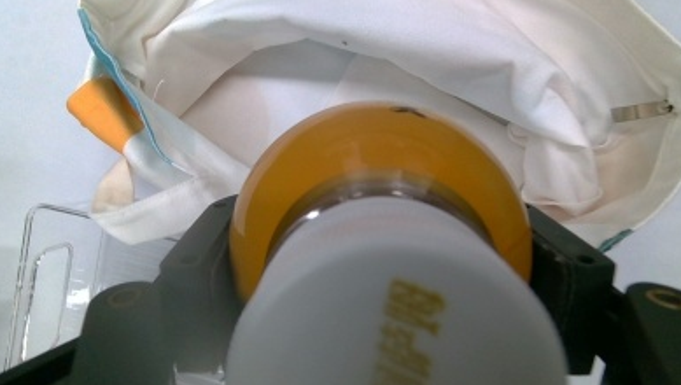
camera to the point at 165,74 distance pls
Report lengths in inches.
9.4 inches
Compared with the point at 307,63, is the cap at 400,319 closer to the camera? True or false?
true
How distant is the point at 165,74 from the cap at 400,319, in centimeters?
24.2 centimeters
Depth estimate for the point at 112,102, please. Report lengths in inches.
8.8 inches
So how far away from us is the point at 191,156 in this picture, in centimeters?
22.7 centimeters
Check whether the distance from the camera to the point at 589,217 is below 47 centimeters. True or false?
true
